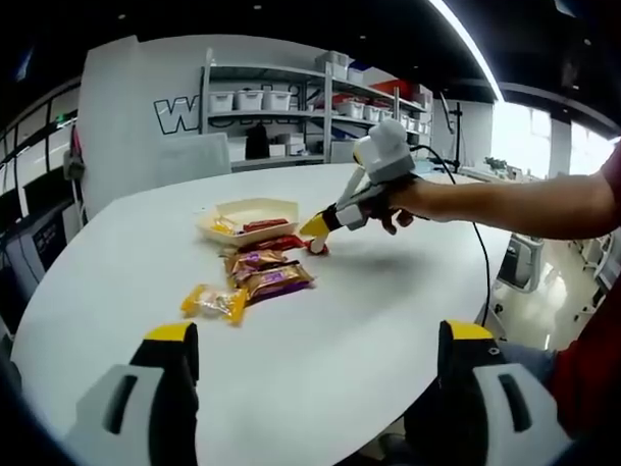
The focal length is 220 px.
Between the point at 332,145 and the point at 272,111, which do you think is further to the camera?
the point at 332,145

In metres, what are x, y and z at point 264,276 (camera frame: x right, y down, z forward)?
(-0.054, 0.052, 0.247)

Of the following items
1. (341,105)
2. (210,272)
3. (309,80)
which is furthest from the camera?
(341,105)

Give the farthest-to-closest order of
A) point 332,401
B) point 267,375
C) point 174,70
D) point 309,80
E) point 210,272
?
point 309,80, point 174,70, point 210,272, point 267,375, point 332,401

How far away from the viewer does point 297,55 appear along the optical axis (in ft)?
7.65

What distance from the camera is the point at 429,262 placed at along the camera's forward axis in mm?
302

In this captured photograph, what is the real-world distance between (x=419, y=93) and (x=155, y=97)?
15.744 feet

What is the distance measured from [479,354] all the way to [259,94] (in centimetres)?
248.0

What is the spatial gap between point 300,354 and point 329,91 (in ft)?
9.00

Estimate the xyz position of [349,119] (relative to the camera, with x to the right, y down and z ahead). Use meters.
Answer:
(0.515, -1.524, 2.587)

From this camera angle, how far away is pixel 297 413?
116 millimetres

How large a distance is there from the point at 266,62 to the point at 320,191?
8.726ft

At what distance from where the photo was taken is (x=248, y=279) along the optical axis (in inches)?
9.85

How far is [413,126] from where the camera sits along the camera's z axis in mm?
3513

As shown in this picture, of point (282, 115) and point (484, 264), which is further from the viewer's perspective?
point (282, 115)

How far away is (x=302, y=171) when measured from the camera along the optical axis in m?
1.11

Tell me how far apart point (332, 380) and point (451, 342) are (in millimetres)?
107

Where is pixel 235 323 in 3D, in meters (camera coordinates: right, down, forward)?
(-0.078, 0.093, 0.199)

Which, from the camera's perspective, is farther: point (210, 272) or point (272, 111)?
point (272, 111)

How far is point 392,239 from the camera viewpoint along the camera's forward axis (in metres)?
0.38

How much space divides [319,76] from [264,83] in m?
0.73

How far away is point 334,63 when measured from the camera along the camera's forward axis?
7.144 ft

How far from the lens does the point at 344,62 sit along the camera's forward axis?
224.9 centimetres
